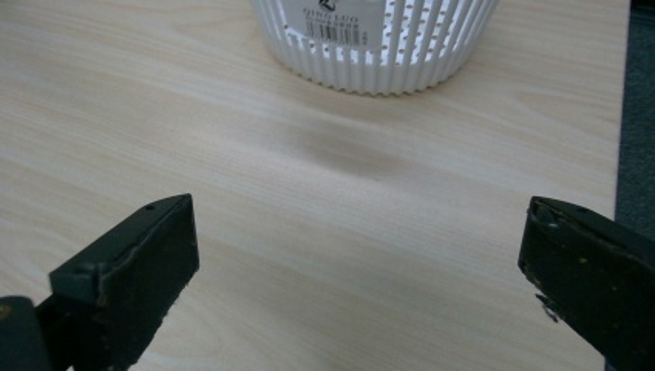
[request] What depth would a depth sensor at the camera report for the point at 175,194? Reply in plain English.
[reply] The point at 175,194 has a depth from the camera of 195 millimeters.
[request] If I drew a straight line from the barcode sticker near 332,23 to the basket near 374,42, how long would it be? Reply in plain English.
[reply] Going straight from the barcode sticker near 332,23 to the basket near 374,42 covers 23 millimeters.
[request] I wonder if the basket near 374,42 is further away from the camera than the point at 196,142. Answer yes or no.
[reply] No
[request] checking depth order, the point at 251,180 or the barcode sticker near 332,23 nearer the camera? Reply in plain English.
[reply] Comparing how far the point at 251,180 and the barcode sticker near 332,23 are from the camera, the nearer is the barcode sticker near 332,23.
